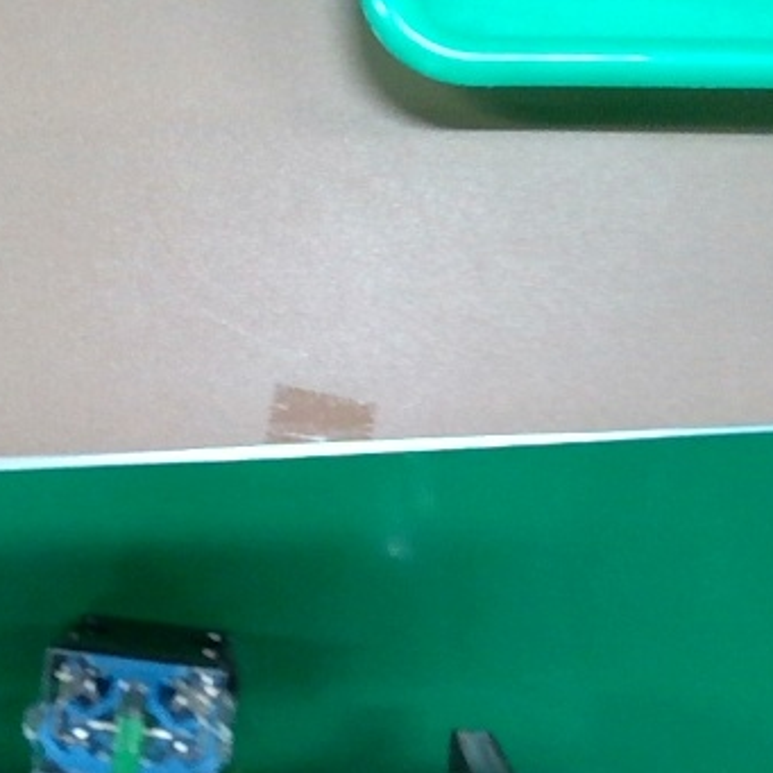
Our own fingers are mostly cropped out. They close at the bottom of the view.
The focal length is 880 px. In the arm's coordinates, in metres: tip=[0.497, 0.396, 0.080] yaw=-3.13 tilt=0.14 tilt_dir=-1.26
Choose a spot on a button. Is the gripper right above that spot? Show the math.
Button: at (128, 721)
Spot straight below the gripper: (206, 756)
Error right in the picture ≈ -0.012 m
Error up in the picture ≈ 0.010 m
Picture right, in the arm's axes = (cos(yaw), sin(yaw)) = (cos(-3.13), sin(-3.13)) = (-1.000, -0.012)
Picture up, in the arm's axes = (-sin(yaw), cos(yaw)) = (0.012, -1.000)
Move = error right × picture right + error up × picture up = -0.012 × (-1.000, -0.012) + 0.010 × (0.012, -1.000) = (0.012, -0.010) m
Target = tip + move = (0.497, 0.396) + (0.012, -0.010) = (0.509, 0.386) m
Distance to move = √(0.012² + (-0.010)²) = 0.016 m
Lined up (within 0.02 m)? 0.016 < 0.02, so yes
